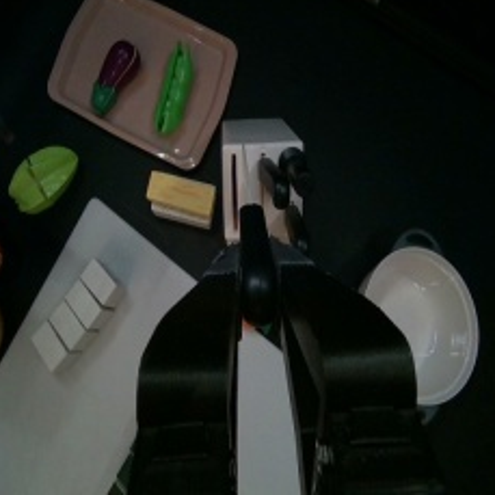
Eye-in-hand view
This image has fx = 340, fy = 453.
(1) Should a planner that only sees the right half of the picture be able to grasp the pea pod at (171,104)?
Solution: No
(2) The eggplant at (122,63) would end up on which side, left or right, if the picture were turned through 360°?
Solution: Left
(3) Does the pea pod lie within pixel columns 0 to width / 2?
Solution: Yes
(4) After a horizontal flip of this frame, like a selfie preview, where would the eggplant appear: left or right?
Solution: Right
